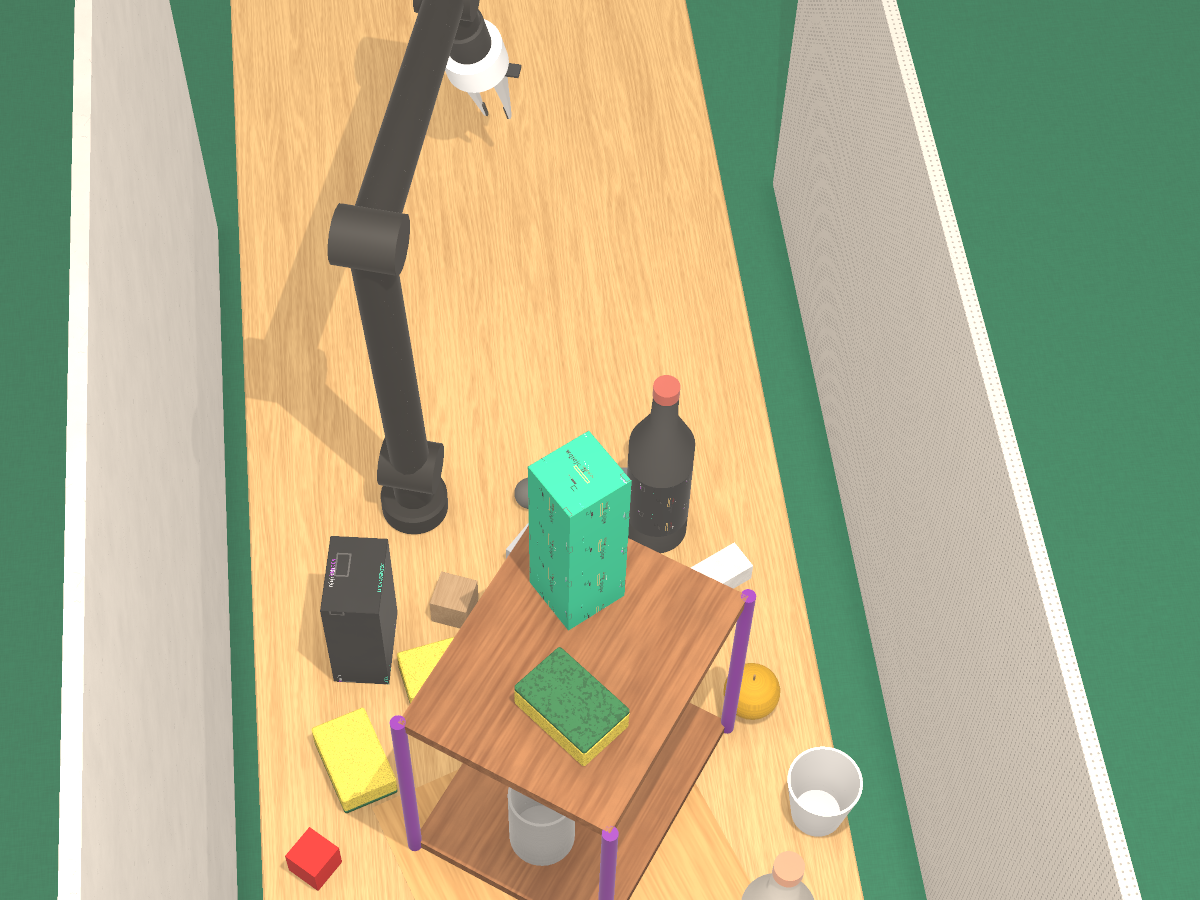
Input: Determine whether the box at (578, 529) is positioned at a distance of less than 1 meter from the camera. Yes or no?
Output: no
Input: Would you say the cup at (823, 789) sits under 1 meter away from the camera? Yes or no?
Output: no
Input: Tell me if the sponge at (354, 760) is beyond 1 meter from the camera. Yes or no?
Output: yes
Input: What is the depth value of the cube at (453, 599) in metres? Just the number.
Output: 2.43
